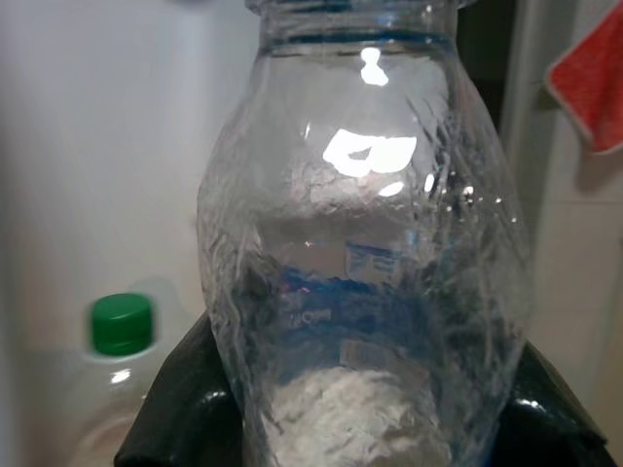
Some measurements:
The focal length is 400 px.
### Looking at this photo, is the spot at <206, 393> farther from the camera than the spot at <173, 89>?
no

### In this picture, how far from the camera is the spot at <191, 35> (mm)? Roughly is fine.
around 222 mm

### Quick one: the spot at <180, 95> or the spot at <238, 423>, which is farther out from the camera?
the spot at <180, 95>

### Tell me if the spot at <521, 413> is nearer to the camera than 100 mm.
yes

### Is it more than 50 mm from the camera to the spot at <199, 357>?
yes

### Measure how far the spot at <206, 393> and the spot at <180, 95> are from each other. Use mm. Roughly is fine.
around 203 mm

